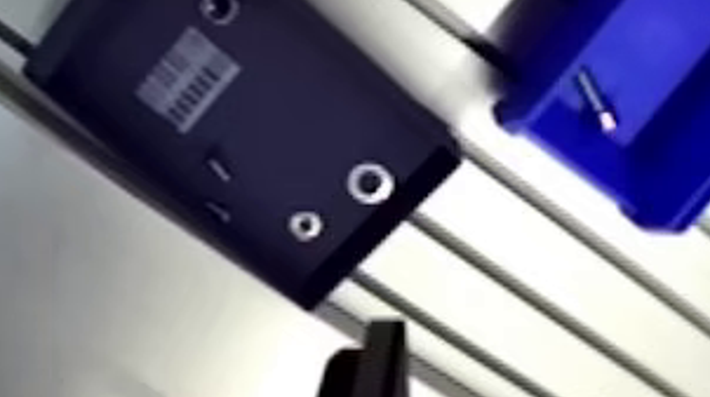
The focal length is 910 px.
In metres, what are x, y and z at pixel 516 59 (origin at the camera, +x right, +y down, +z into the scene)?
(0.085, -0.074, 0.473)

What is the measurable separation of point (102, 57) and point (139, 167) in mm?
64

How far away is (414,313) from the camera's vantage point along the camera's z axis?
0.54m

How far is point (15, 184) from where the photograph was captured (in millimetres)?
505

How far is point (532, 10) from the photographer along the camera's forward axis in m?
0.46

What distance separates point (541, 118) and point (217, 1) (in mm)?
180

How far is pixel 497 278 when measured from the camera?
52.9 centimetres

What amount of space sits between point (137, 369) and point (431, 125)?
24.3 centimetres

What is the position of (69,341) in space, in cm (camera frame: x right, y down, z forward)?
(-18.1, 8.8, 54.3)

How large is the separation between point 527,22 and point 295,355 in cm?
23.8

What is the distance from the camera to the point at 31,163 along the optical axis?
0.50 meters

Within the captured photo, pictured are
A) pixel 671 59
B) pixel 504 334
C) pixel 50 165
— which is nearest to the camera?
pixel 671 59

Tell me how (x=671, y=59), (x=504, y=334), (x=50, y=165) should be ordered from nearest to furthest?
(x=671, y=59)
(x=50, y=165)
(x=504, y=334)

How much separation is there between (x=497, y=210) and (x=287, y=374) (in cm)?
16.2

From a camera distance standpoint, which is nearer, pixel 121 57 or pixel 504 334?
pixel 121 57

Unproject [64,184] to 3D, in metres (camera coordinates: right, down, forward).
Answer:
(-0.168, -0.009, 0.503)

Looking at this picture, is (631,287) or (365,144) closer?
(365,144)

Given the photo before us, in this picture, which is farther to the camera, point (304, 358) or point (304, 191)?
point (304, 358)

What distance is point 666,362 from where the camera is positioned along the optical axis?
539 mm

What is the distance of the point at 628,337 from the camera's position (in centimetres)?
53.3

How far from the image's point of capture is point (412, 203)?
1.567 feet

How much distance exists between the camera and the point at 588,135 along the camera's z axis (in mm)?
474

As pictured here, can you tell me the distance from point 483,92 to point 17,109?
0.26m
